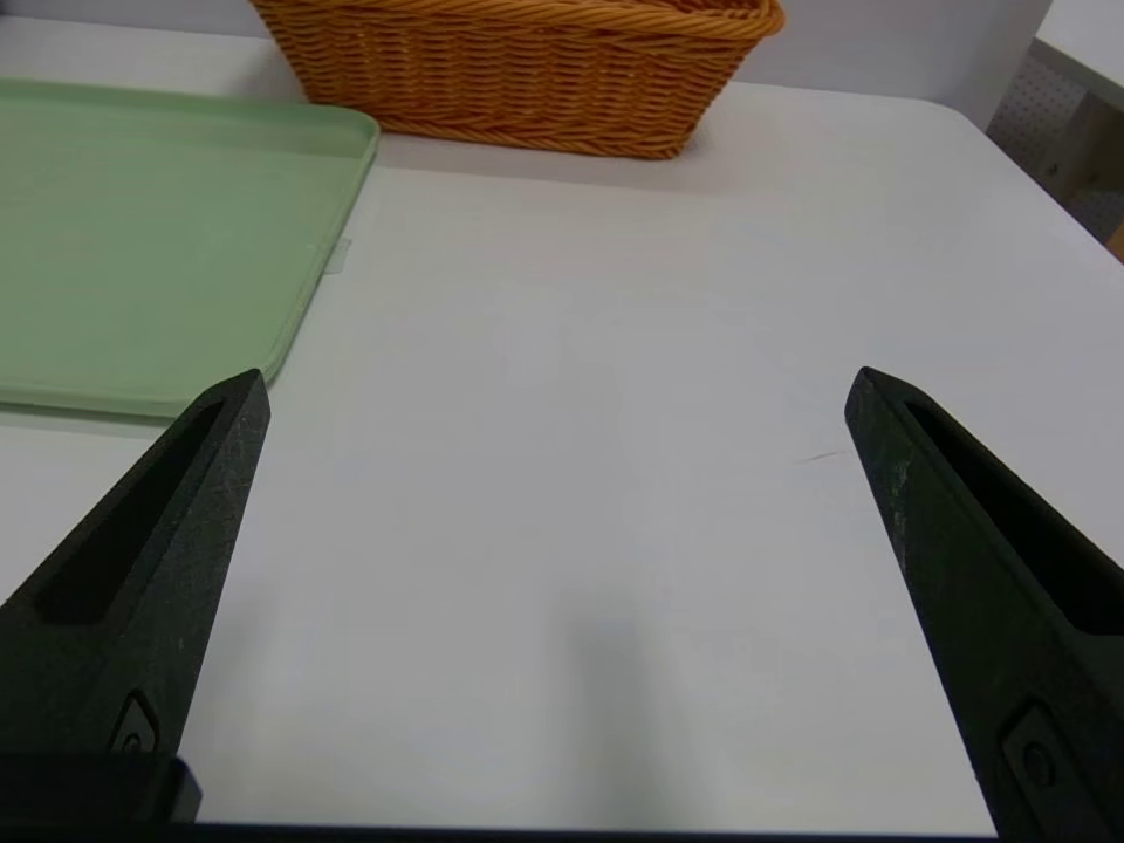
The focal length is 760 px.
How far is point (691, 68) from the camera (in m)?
0.394
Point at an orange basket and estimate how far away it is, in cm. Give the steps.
Pixel: (530, 81)
Endpoints: (299, 79), (730, 79)
Span in pixels = 730 - 299 = 431 px
True span ≈ 23.9 cm
Distance = focal length × true span / span in pixels = 760 × 23.9 / 431 = 42.1 cm
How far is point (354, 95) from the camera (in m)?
0.438
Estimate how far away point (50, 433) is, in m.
0.254
